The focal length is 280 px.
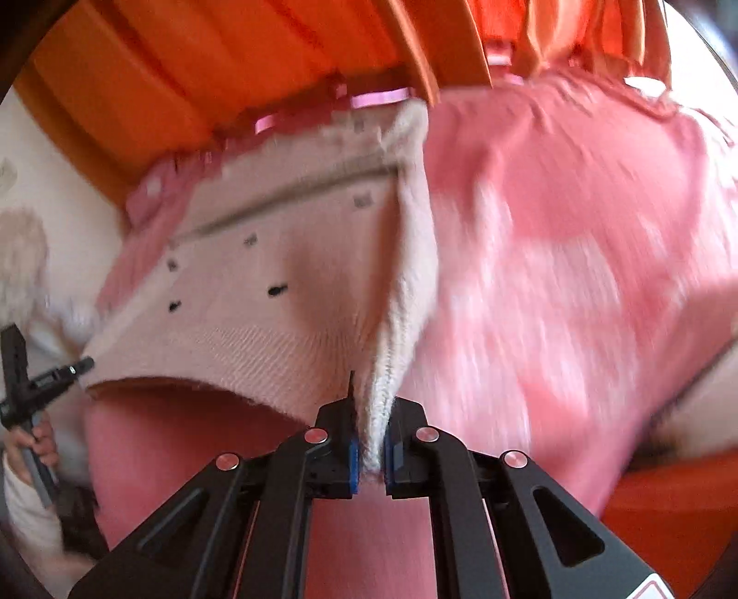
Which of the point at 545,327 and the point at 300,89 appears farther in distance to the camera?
the point at 300,89

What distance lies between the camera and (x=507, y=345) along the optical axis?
7.38 inches

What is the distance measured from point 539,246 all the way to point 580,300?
0.067m

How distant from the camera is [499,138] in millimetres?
323

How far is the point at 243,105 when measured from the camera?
0.538 m

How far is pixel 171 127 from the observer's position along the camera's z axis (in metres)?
0.490

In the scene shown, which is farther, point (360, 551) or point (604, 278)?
point (604, 278)

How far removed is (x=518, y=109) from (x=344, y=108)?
0.394 metres

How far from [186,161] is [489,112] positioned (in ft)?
2.617

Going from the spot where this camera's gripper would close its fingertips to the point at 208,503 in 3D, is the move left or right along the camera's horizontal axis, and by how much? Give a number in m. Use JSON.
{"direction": "left", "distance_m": 0.040}

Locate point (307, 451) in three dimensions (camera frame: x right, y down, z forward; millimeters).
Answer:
(-17, 38, 71)

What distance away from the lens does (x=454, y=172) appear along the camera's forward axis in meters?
0.312

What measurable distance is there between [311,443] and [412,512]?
127mm

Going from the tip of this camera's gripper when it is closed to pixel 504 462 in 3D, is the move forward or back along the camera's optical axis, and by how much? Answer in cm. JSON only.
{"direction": "back", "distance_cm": 6.6}

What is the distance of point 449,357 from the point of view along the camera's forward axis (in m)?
0.191

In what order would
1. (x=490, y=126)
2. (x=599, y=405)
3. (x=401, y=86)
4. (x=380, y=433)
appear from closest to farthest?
(x=380, y=433)
(x=599, y=405)
(x=490, y=126)
(x=401, y=86)

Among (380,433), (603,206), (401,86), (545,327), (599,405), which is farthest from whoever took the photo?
(401,86)

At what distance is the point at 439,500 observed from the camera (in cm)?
5.5

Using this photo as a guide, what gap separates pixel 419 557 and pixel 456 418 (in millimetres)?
100

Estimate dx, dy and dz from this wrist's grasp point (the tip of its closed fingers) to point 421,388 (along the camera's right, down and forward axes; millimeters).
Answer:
(34, 14, 58)

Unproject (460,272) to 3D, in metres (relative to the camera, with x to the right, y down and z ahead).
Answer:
(0.074, -0.034, 0.226)

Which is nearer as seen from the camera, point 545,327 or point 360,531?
point 360,531

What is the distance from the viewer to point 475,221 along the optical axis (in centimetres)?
25.3

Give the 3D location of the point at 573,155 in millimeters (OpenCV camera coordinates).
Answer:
(301, -235, 293)

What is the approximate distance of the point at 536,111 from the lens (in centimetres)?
34.1

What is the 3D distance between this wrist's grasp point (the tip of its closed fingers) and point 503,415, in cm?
9.8

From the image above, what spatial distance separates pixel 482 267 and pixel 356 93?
1.853 feet
